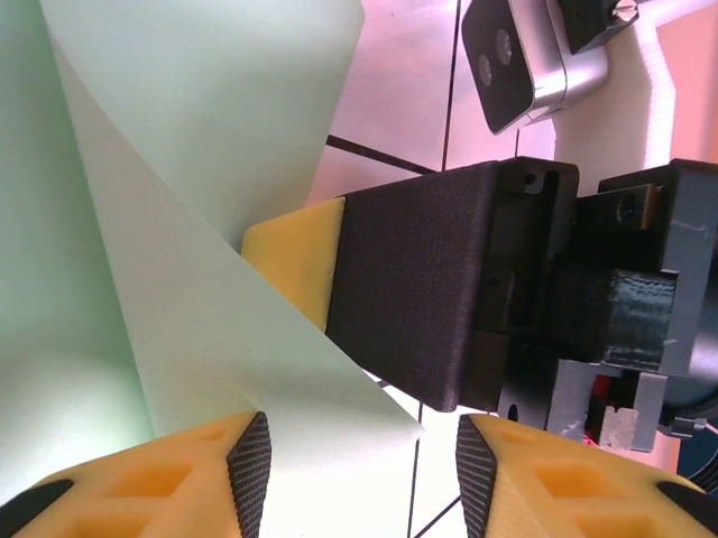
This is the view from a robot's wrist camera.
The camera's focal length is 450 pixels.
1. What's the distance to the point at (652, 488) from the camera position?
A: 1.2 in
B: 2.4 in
B: 2.4 in
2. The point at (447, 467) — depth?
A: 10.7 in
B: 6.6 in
A: 10.7 in
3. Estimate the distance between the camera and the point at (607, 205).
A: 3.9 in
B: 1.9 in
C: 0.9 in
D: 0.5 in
A: 3.9 in
